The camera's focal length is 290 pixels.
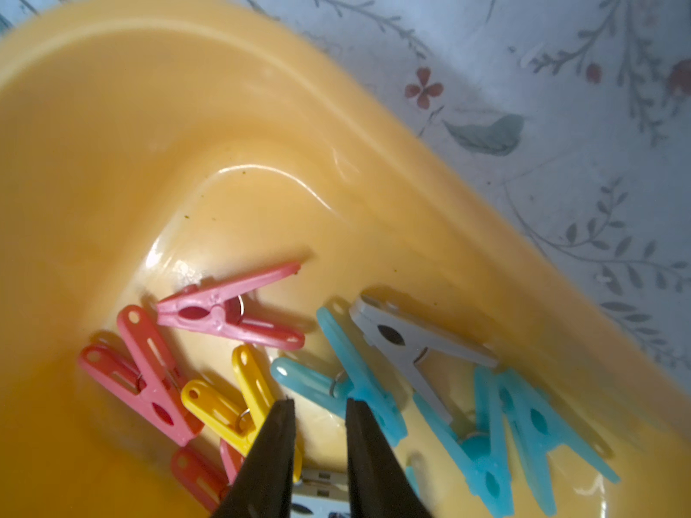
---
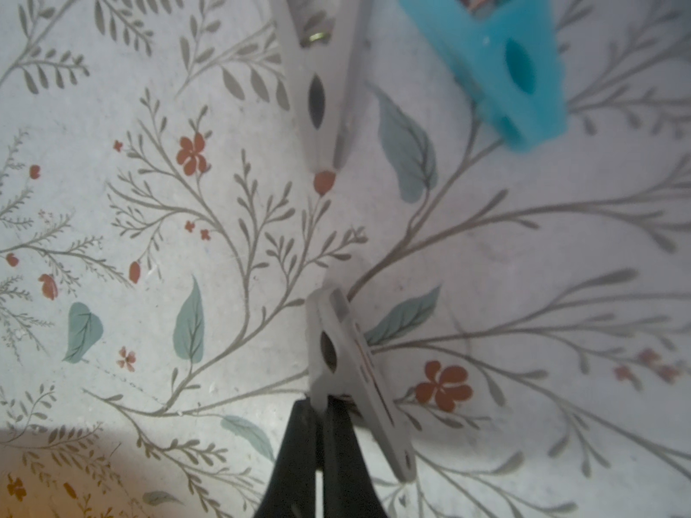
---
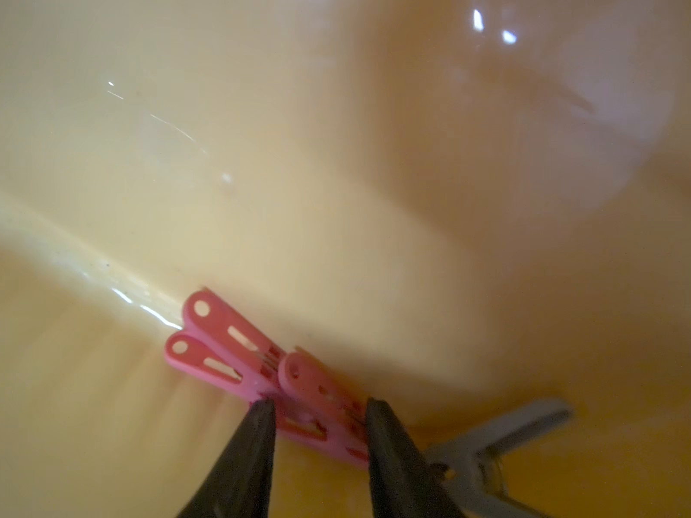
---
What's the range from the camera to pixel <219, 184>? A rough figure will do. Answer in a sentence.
The estimated depth of pixel <219, 184> from the camera is 8 centimetres.
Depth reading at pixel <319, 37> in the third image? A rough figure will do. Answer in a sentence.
Pixel <319, 37> in the third image appears at a camera distance of 6 centimetres.
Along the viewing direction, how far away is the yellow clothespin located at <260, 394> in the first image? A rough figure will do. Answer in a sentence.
The picture puts the yellow clothespin located at <260, 394> in the first image at a depth of 11 centimetres.
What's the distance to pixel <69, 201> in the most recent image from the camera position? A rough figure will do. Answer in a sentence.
Measured from the camera, pixel <69, 201> in the most recent image is 9 centimetres away.
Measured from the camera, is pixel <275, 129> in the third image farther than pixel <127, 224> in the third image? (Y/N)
N
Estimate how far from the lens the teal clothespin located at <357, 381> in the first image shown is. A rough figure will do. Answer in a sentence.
The distance from the camera to the teal clothespin located at <357, 381> in the first image shown is 11 centimetres.
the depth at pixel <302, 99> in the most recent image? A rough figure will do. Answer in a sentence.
The scene depth at pixel <302, 99> in the most recent image is 7 centimetres.
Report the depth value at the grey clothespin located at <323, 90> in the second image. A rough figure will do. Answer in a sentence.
Relative to the camera, the grey clothespin located at <323, 90> in the second image sits at a depth of 7 centimetres.
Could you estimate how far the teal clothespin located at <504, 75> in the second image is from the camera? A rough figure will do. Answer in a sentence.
The range from the camera to the teal clothespin located at <504, 75> in the second image is 6 centimetres.
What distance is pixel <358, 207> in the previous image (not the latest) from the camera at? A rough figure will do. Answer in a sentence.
The z-distance from the camera to pixel <358, 207> in the previous image (not the latest) is 9 centimetres.
